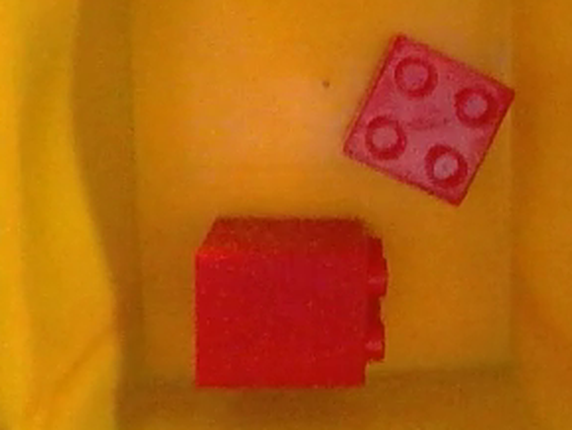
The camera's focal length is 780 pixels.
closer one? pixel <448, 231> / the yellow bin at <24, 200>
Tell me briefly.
I'd say the yellow bin at <24, 200>.
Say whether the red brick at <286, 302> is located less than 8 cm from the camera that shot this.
no
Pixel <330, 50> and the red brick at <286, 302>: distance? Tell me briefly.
Straight line: 6 cm.
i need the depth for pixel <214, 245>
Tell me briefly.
18 cm from the camera.
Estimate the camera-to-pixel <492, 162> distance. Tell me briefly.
I'd estimate 20 cm.
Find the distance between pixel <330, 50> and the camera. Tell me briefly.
20 cm from the camera.
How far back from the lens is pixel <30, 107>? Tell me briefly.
That's 14 cm.
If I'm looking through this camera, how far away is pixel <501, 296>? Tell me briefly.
It's about 21 cm away.
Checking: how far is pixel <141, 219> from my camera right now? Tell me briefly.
21 cm or so.
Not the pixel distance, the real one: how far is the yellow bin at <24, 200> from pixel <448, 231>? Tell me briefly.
About 11 cm, straight-line.
